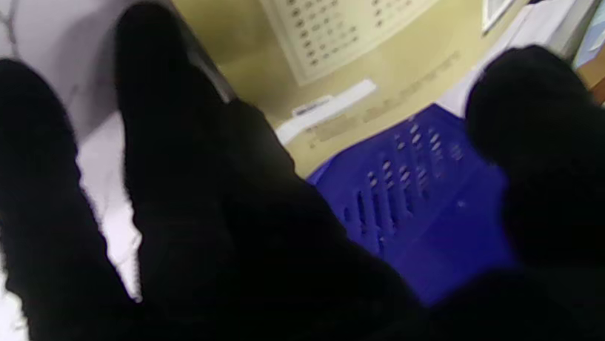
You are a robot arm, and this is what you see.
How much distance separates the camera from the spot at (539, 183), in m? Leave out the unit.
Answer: 0.069
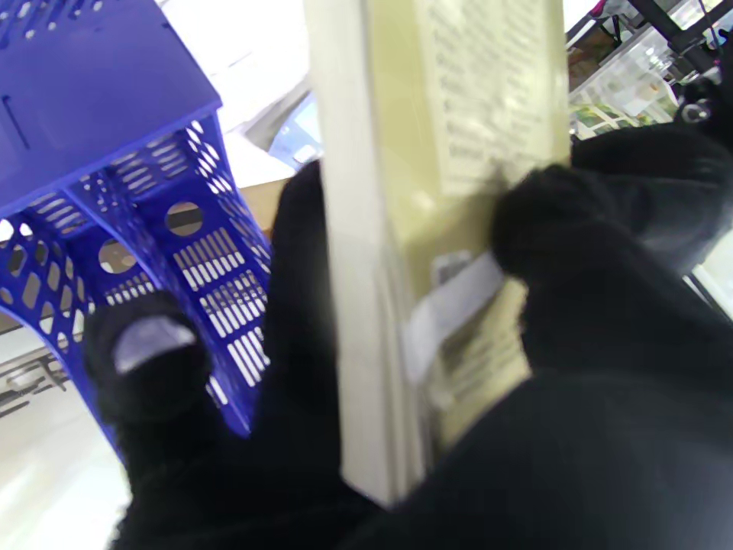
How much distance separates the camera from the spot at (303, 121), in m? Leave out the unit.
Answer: 0.426
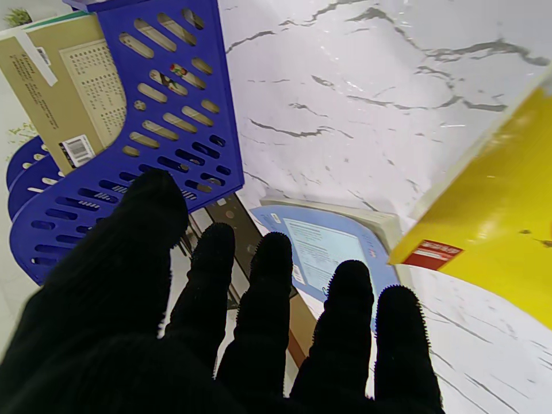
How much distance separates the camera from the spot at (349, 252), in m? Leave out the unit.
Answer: 0.308
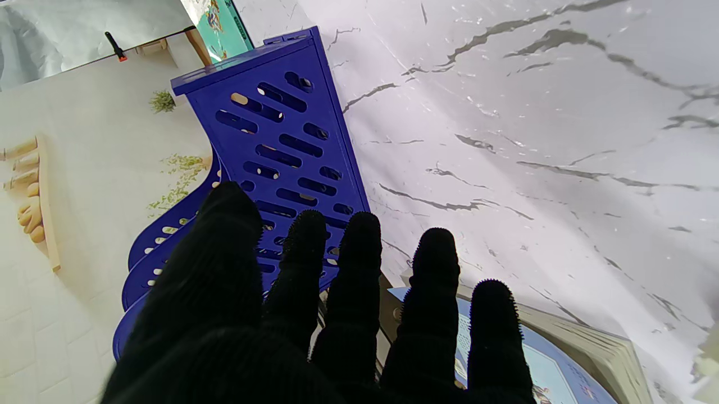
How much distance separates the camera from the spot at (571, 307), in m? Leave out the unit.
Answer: 0.164
